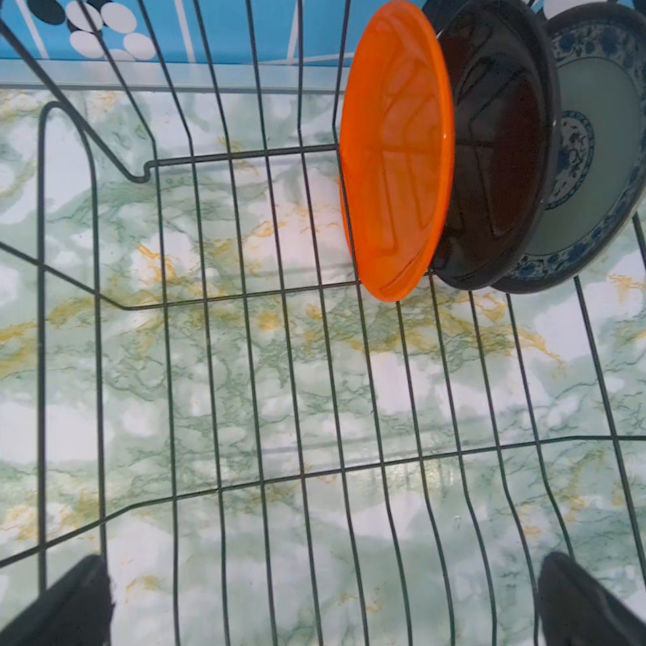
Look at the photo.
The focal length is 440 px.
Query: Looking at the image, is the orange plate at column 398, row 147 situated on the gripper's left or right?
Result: Right.
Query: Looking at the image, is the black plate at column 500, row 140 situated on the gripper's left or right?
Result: Right.
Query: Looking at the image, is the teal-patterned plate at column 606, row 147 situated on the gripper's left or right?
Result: Right.
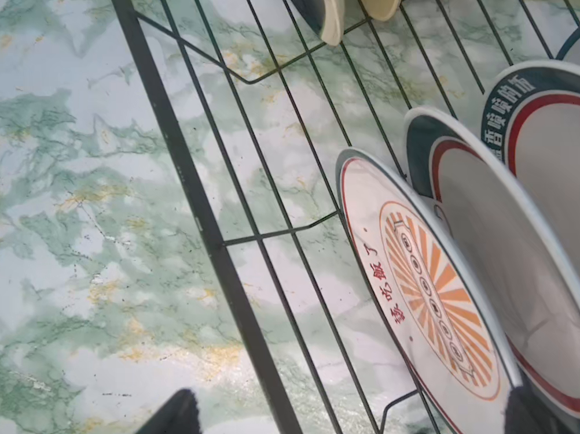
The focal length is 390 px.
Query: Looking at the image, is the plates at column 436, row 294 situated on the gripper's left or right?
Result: Right.
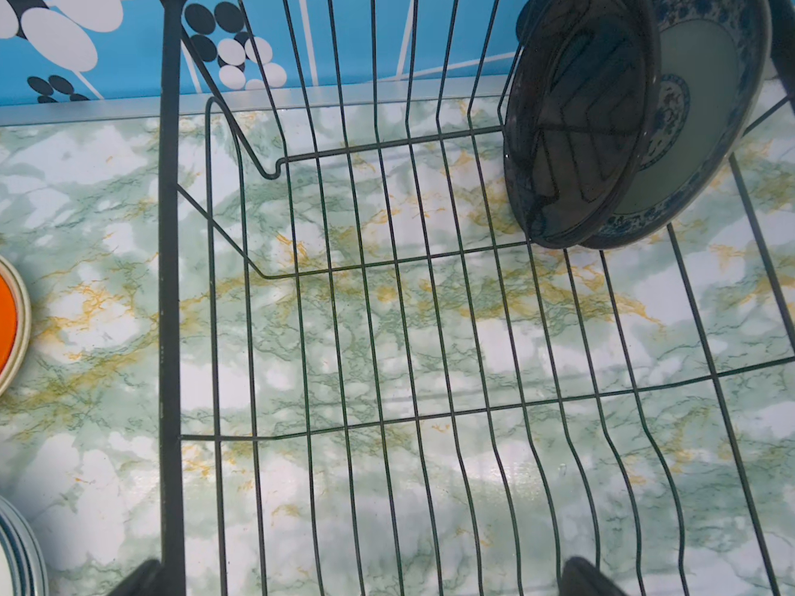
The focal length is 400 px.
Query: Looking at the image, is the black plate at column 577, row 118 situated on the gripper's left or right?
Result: Right.
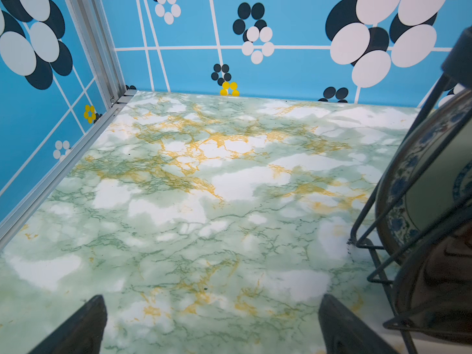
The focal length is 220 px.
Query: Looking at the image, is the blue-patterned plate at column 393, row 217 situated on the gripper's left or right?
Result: Right.
